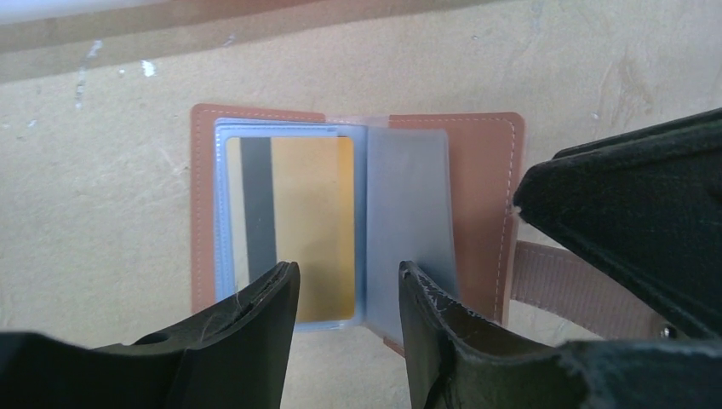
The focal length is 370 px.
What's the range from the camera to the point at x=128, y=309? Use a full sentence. The camera is separated from the point at x=128, y=309 by 171 millimetres.
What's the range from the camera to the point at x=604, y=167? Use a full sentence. The camera is separated from the point at x=604, y=167 by 73 millimetres.
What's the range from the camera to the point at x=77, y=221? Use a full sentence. The camera is separated from the point at x=77, y=221 by 163 millimetres.
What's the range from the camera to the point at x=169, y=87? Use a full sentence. The camera is separated from the point at x=169, y=87 by 161 millimetres.
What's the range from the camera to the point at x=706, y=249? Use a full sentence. The camera is separated from the point at x=706, y=249 by 65 millimetres.
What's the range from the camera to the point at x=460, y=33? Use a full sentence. The camera is separated from the point at x=460, y=33 by 179 millimetres.
